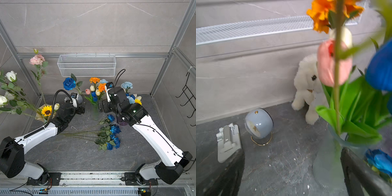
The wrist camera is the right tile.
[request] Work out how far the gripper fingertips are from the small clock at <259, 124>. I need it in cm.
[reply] approx. 24.4 cm
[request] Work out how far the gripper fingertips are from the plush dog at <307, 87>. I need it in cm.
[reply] approx. 27.0 cm
